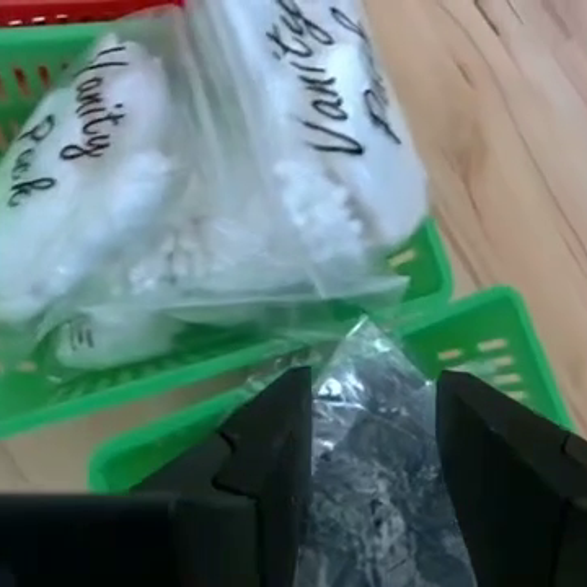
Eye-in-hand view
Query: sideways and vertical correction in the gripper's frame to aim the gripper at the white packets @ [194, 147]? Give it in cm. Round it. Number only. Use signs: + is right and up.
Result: (-4, 4)
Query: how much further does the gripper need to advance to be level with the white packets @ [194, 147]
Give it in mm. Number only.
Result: 41
